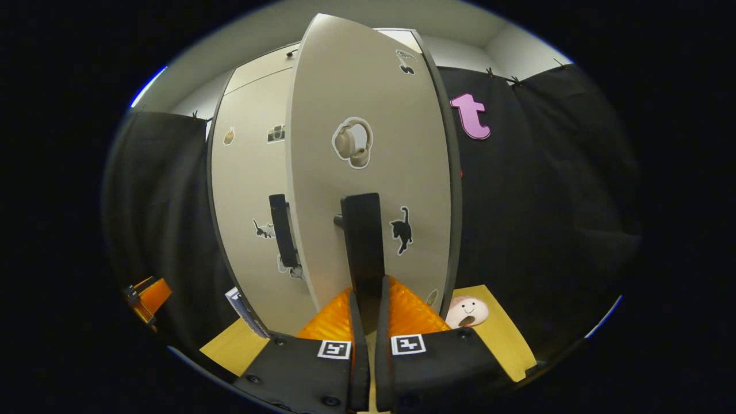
The picture puts the small smiling plush toy near (x=467, y=310) at a depth of 0.519 m.
The picture puts the spot at pixel (x=275, y=182) at a depth of 0.307 m.
The range from the camera to the spot at pixel (x=471, y=316) is 0.508 m.
The depth of the spot at pixel (x=345, y=155) is 0.167 m.
Comparing the spot at pixel (x=467, y=315) and the spot at pixel (x=232, y=314), the smaller distance from the camera belongs to the spot at pixel (x=467, y=315).
Straight-line distance, the spot at pixel (x=515, y=251) to the small smiling plush toy near (x=467, y=310): 0.556 m.
The spot at pixel (x=515, y=251) appears at a camera distance of 0.777 m.
